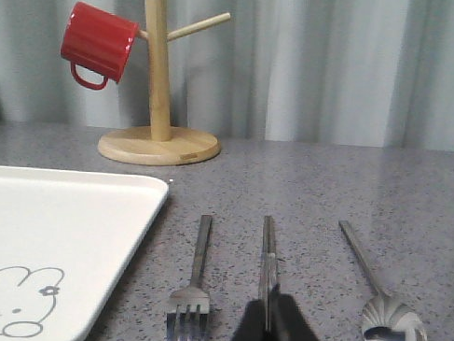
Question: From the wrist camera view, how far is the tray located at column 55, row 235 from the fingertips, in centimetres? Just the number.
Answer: 28.6

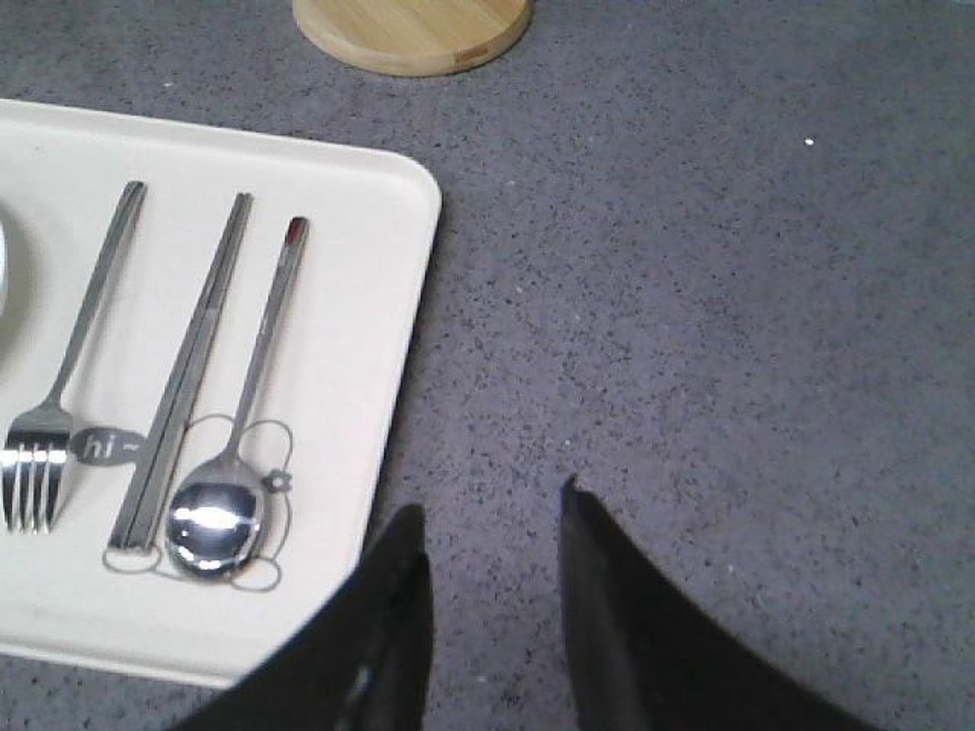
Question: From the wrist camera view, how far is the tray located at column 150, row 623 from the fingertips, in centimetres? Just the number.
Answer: 21.1

